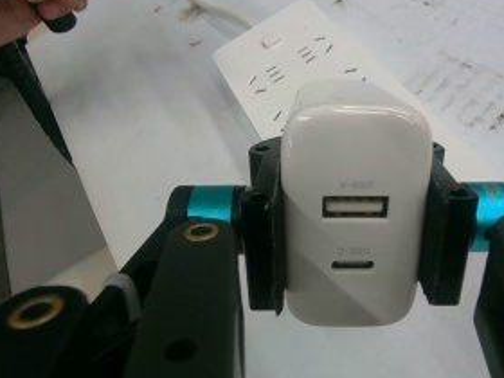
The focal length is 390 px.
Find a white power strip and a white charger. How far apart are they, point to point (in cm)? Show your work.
White power strip: at (296, 51), depth: about 26.8 cm
White charger: at (357, 143), depth: about 8.6 cm
Offset in the image plane: about 8.7 cm
Depth offset = 26.8 - 8.6 = 18.2 cm
Straight-line distance = sqrt(offset in the image plane^2 + depth offset^2) = sqrt(8.7^2 + 18.2^2) = 20.2 cm
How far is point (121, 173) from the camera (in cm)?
30.4
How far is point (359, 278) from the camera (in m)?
0.10
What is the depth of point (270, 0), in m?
0.36
